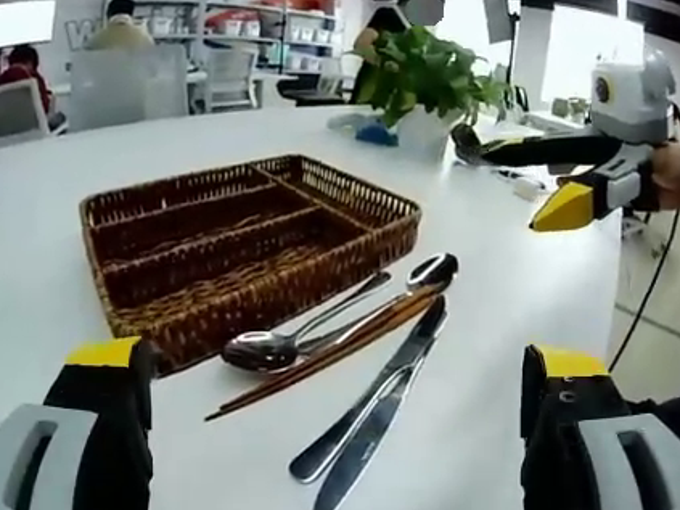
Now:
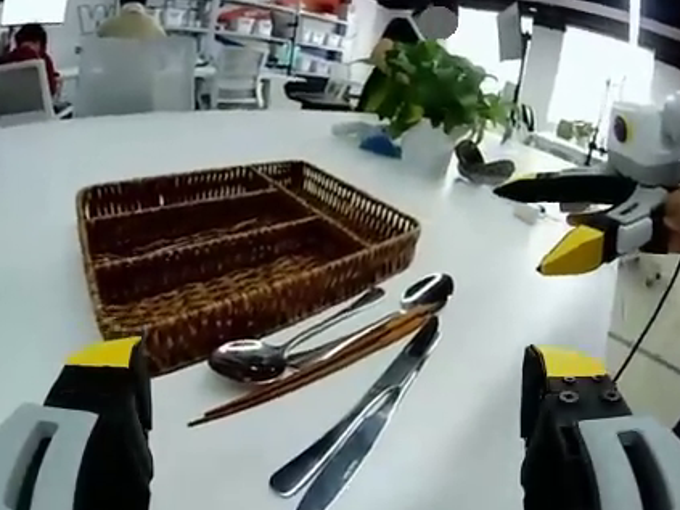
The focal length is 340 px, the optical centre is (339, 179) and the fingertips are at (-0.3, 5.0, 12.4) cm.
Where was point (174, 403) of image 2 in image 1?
[190, 398]
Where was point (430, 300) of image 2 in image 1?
[435, 280]
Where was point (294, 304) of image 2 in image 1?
[302, 293]
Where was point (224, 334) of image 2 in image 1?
[235, 327]
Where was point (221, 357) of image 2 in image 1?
[233, 348]
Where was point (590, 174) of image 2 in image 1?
[576, 136]
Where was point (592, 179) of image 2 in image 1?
[577, 140]
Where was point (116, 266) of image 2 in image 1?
[123, 269]
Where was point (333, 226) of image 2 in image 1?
[335, 214]
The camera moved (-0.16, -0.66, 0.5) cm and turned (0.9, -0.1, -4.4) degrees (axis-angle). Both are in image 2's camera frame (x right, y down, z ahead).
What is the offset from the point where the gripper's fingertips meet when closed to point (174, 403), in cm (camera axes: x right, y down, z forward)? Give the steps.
In image 1: (190, 398)
Lens distortion: too large to triangulate
Estimated depth ≈ 16.7 cm
Right of the camera ≈ -10.8 cm
Down from the camera ≈ 14.6 cm
From the fingertips = (right, down, depth) - fingertips = (-10.8, 14.6, 16.7) - (-0.3, 5.0, 12.4) = (-10.5, 9.6, 4.3) cm
Is that point where the fingertips would close? no
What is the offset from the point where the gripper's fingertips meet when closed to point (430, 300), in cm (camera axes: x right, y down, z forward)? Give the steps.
In image 1: (435, 280)
Lens distortion: small
Without the rotation = (435, 280) rotated by (-0.9, 0.1, 4.4) degrees = (428, 293)
Shift in y = 293 - 300 = -7 px, too small to triangulate
Estimated depth ≈ 30.7 cm
Right of the camera ≈ 8.7 cm
Down from the camera ≈ 11.7 cm
From the fingertips = (right, down, depth) - fingertips = (8.7, 11.7, 30.7) - (-0.3, 5.0, 12.4) = (9.0, 6.7, 18.3) cm
Is that point where the fingertips would close? no
